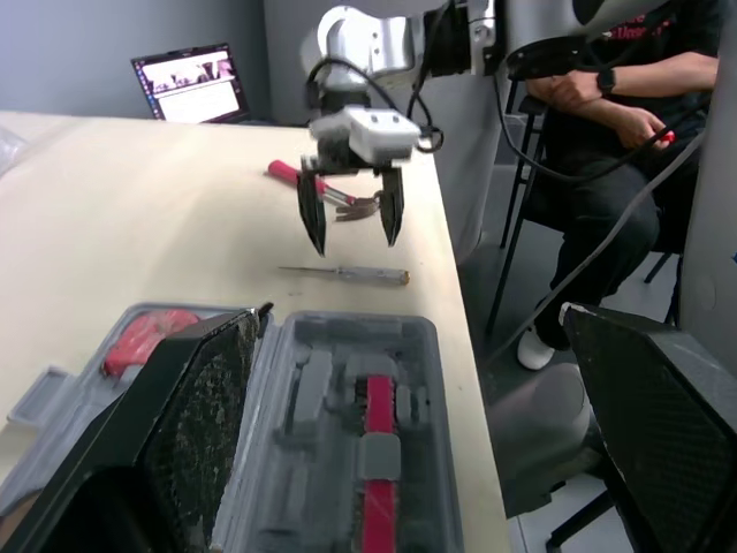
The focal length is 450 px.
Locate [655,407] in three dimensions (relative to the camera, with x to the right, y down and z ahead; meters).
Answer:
(0.044, 0.020, 0.070)

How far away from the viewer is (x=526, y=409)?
42.8 cm

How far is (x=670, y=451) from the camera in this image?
2.65 inches

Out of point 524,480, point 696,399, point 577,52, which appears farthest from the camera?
point 524,480

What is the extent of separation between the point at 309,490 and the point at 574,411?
24.0 cm

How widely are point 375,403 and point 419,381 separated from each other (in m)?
0.039

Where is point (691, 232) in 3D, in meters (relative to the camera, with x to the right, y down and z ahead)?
(0.187, -0.027, 0.262)

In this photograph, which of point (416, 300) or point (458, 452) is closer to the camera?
point (458, 452)

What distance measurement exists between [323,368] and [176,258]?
8.95 inches

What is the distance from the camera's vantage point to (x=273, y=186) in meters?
0.577

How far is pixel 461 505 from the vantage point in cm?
25.8

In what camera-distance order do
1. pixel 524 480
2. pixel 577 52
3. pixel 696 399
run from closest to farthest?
pixel 696 399 → pixel 577 52 → pixel 524 480

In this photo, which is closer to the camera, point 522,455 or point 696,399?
point 696,399

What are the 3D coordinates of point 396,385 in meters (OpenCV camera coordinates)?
(0.016, 0.072, 0.302)

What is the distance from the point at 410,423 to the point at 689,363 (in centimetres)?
22.9

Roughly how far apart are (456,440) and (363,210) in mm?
297

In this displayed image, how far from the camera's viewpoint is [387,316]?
1.130 feet

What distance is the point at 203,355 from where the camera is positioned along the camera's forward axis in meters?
0.072

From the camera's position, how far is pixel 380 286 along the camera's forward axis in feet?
1.373

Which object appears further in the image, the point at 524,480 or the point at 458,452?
the point at 524,480

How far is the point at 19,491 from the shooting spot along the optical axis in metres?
0.238

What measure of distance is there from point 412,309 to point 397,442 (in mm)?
151

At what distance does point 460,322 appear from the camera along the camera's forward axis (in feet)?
1.235
